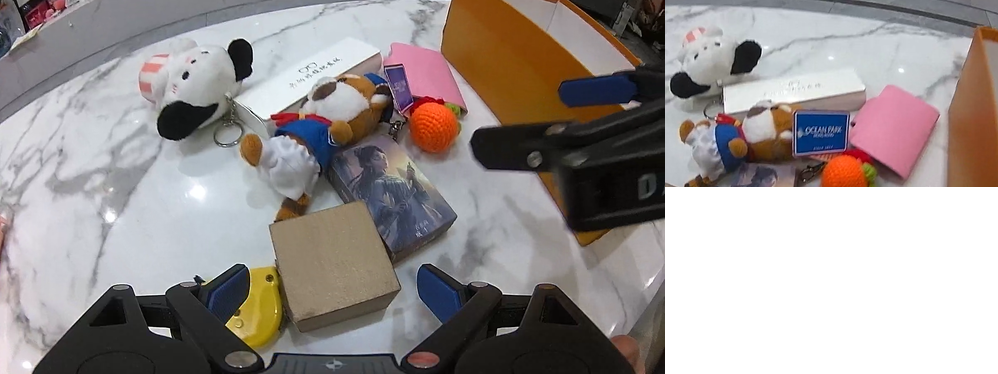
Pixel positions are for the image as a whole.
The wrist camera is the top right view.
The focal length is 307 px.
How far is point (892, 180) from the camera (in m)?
0.284
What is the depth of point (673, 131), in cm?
32.9
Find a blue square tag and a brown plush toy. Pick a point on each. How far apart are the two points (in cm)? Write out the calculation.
Blue square tag: pixel (821, 132), depth ~ 26.2 cm
Brown plush toy: pixel (767, 134), depth ~ 25.6 cm
Gap across the image ~ 4.5 cm
Depth gap = 26.2 - 25.6 = 0.6 cm
Total distance = sqrt(gap across the image**2 + depth gap**2) = sqrt(4.5**2 + 0.6**2) = 4.5 cm
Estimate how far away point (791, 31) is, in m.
0.467
